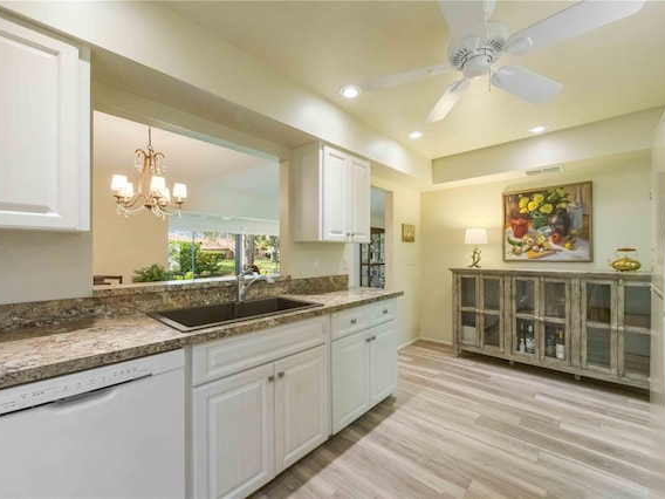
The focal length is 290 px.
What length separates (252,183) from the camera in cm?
531

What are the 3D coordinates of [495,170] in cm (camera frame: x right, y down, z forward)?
(182, -88, 320)

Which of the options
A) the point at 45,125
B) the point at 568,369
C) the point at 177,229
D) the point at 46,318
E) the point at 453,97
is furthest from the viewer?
the point at 177,229

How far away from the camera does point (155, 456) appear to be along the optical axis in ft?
3.80

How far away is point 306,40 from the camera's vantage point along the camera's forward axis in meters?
1.70

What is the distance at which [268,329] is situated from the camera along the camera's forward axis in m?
1.54

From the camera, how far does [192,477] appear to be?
1.28 m

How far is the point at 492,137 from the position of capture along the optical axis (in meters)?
2.96

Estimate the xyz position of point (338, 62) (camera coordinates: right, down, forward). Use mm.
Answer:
(46, -1199, 1881)

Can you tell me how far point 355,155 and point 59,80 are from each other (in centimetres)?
196

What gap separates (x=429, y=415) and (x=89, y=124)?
2756mm

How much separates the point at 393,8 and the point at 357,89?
26.6 inches

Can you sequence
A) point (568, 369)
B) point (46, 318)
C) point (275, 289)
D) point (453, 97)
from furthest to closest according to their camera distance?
point (568, 369)
point (275, 289)
point (453, 97)
point (46, 318)

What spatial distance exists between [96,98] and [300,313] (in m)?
1.57

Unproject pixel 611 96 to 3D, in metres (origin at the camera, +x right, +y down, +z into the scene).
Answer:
(2.15, -1.17, 2.19)

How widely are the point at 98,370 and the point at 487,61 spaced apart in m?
2.11

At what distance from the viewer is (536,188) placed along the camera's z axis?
10.8ft

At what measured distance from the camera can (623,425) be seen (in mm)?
2090

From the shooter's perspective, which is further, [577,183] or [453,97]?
[577,183]

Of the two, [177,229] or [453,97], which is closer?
[453,97]

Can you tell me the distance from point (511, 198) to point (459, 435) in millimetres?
2716

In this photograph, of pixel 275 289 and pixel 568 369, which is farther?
pixel 568 369

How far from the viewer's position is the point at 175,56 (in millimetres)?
1530
